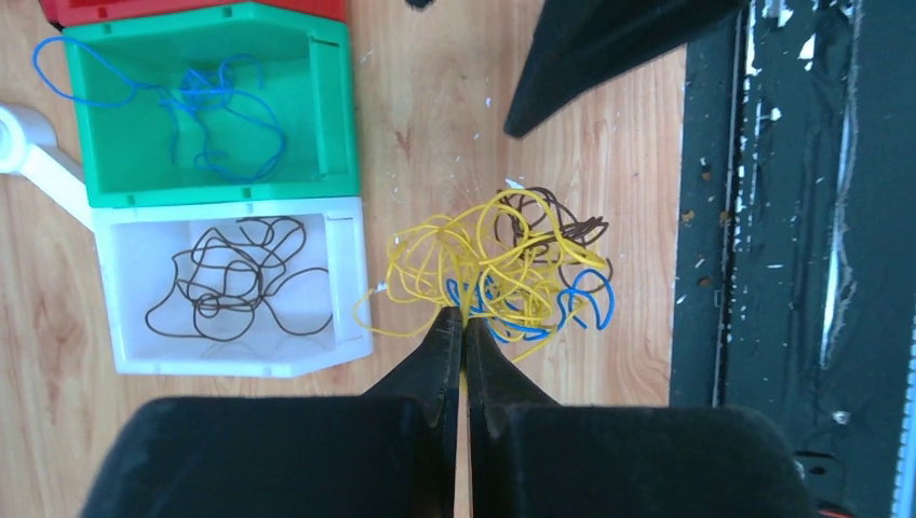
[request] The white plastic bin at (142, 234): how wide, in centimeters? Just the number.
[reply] 11.9
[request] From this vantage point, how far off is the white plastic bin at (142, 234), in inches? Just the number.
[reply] 13.8
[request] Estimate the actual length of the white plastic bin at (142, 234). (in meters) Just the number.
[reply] 0.186
